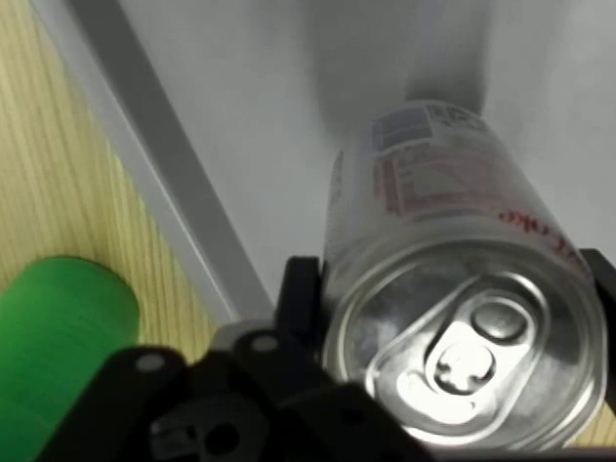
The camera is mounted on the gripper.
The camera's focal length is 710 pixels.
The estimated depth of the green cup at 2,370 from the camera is 22.9 centimeters.
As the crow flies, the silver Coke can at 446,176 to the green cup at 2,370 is 15.8 centimeters.
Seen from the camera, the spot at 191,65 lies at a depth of 24.3 centimeters.
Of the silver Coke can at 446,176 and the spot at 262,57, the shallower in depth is the silver Coke can at 446,176.
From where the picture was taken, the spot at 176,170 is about 25.6 centimeters away.
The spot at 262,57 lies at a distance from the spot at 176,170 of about 5.1 centimeters.
